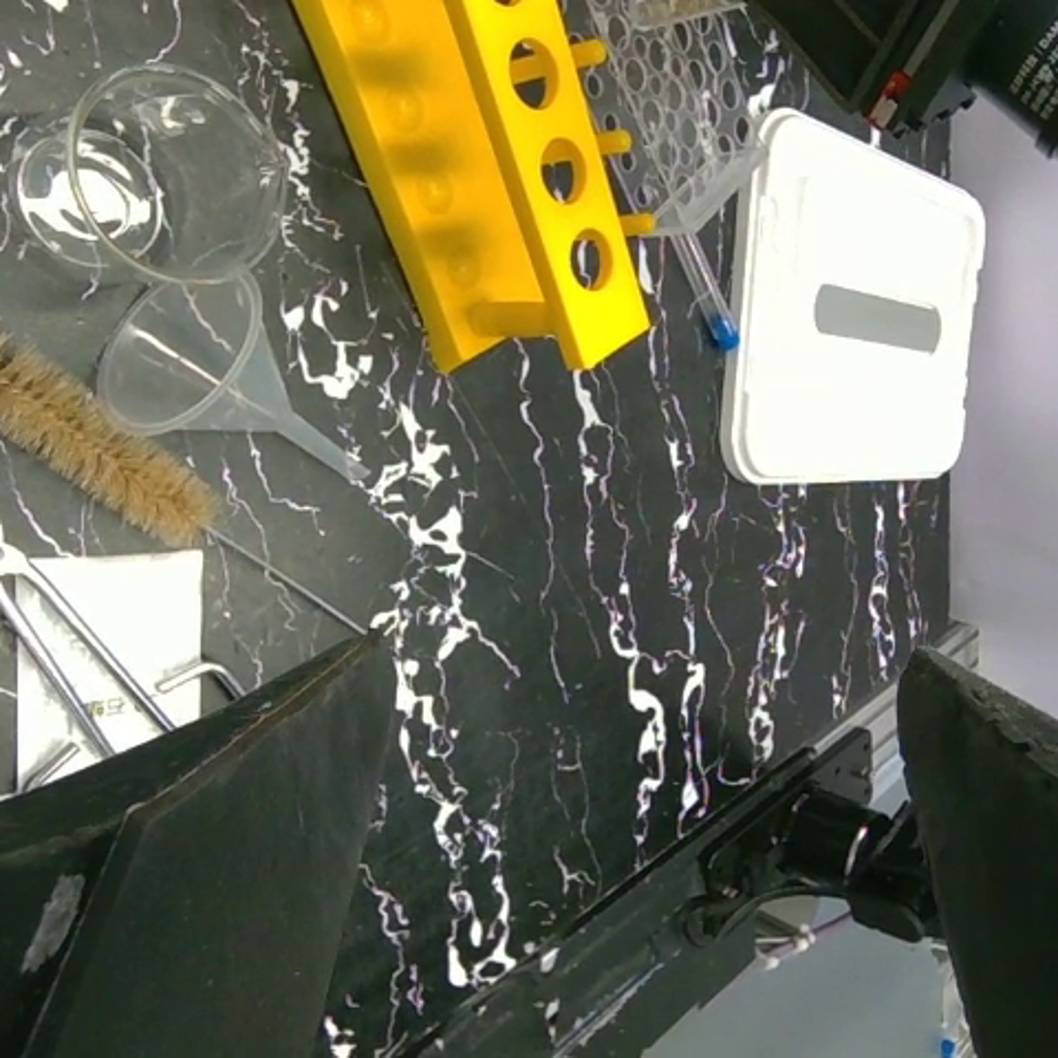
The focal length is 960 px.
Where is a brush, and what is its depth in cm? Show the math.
Pixel: (25, 395)
Endpoints: (50, 466), (96, 399)
Size in the image = sqrt((96 - 50)^2 + (466 - 399)^2) = 81 px
Real size ≈ 2.5 cm
Depth = focal length * real size / size in the image = 960 * 2.5 / 81 = 29.6 cm
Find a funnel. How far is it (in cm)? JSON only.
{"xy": [186, 362], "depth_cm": 32.8}
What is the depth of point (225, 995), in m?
0.09
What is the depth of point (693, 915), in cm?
60.8
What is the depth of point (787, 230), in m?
0.55
